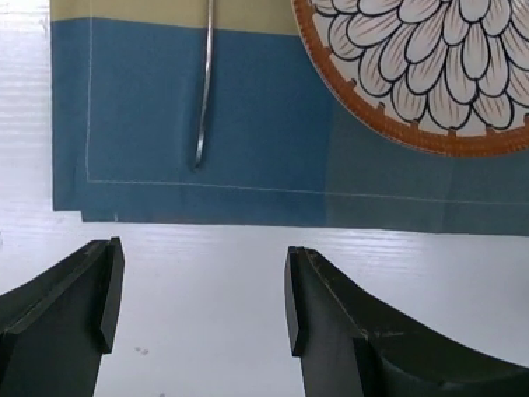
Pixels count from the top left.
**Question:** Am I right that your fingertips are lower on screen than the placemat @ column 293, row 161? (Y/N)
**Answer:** Y

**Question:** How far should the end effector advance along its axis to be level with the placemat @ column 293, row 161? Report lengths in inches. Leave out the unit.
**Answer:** 5.5

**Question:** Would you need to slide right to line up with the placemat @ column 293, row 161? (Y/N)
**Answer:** Y

